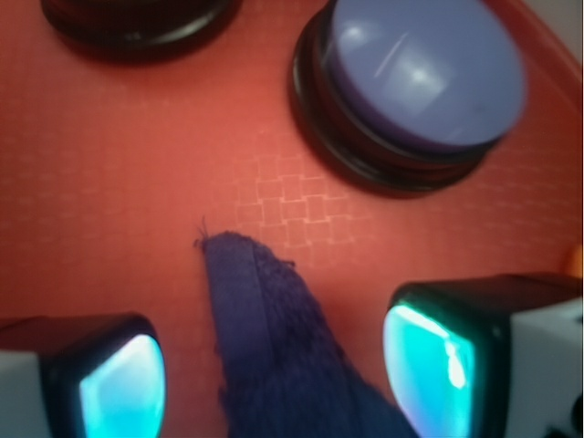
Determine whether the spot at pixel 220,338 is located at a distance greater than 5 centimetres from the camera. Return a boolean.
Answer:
true
